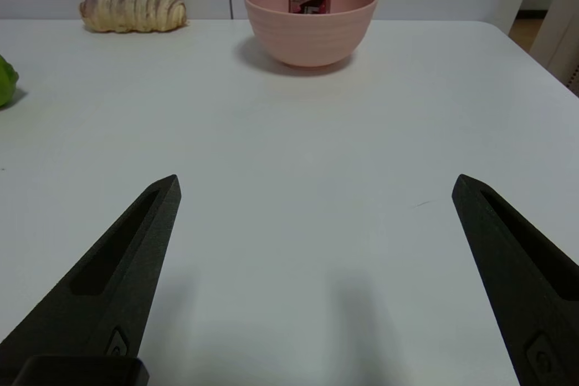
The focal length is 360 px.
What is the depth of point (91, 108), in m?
0.370
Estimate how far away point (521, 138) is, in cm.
32.4
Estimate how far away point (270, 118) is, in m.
0.351
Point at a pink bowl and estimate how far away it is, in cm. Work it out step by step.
Position in the image: (310, 40)
Endpoints: (255, 34), (364, 34)
Apparent size = 364 - 255 = 109 px
Actual size: about 11.8 cm
Depth = focal length * actual size / apparent size = 360 * 11.8 / 109 = 39.0 cm
